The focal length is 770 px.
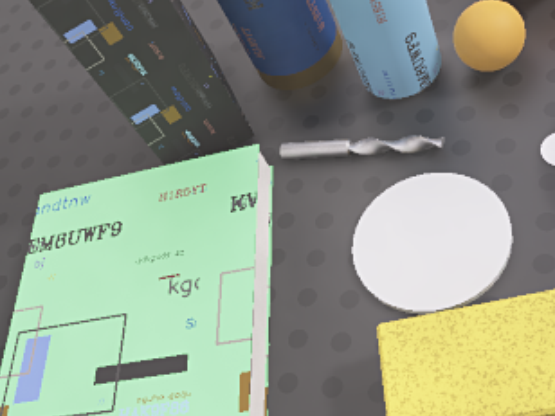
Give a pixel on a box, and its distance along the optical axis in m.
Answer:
(119,11), 0.422 m

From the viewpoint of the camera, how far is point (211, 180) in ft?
1.579

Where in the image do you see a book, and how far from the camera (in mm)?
[134,379], 422 mm

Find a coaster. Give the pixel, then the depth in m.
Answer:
[433, 244], 0.423 m

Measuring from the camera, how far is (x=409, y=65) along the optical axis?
1.531 ft

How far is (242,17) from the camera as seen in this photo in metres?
0.485

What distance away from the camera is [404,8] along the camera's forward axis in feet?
1.426

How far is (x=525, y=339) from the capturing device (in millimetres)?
344

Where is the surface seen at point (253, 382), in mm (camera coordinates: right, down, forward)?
(-13, 92, 402)

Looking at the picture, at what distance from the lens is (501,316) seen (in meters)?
0.354

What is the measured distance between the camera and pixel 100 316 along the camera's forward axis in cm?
45.5

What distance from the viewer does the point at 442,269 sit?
41.3cm
